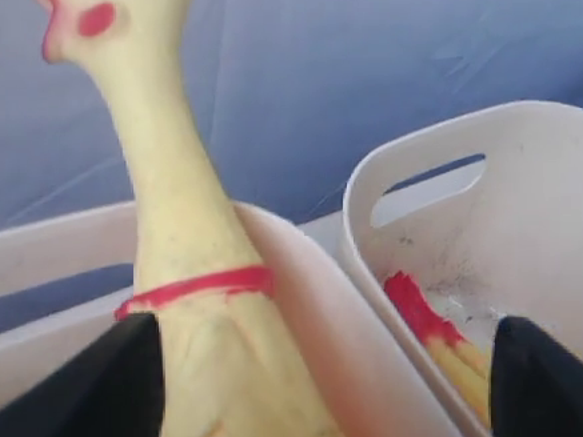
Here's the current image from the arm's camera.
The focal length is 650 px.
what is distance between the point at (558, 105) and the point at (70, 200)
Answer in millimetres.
345 mm
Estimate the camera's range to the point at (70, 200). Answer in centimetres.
49.3 cm
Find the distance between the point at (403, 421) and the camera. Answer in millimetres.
202 mm
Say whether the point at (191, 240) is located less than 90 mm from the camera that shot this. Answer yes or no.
no
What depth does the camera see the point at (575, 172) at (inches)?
13.2 in
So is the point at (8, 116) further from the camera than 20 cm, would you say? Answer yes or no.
yes
